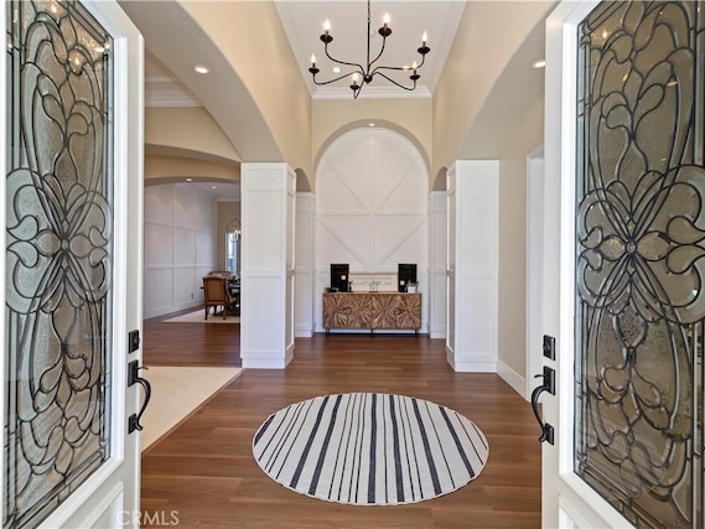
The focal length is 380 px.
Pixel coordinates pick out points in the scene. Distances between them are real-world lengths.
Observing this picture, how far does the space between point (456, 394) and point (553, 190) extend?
10.4ft

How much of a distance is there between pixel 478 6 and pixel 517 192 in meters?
1.80

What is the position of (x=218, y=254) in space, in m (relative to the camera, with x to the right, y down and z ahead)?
(-4.41, -0.33, 12.48)

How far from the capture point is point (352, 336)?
6801mm

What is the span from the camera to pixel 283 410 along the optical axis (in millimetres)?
3478

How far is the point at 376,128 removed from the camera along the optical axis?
683 cm

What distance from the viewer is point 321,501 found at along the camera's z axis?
7.15 ft

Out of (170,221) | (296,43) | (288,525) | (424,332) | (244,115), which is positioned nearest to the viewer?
(288,525)

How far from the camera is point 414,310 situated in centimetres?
670

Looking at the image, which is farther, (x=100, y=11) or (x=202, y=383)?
(x=202, y=383)

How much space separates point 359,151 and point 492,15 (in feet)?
13.7

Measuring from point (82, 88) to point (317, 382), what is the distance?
3.72m

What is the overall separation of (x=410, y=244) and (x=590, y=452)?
6.01 metres

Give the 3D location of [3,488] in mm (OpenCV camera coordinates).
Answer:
(-770, 494, 839)

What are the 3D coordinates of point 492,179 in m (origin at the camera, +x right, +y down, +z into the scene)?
(1.73, -1.06, 4.64)

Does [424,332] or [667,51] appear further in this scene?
[424,332]

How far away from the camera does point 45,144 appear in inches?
40.1

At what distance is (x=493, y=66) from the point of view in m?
2.89

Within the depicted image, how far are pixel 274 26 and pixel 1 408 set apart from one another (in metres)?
4.30

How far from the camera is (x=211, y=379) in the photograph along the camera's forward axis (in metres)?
4.36

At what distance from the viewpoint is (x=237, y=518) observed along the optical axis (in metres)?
2.03

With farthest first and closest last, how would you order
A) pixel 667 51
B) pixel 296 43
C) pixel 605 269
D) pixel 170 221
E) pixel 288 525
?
pixel 170 221
pixel 296 43
pixel 288 525
pixel 605 269
pixel 667 51

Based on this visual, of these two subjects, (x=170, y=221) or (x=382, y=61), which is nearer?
(x=382, y=61)
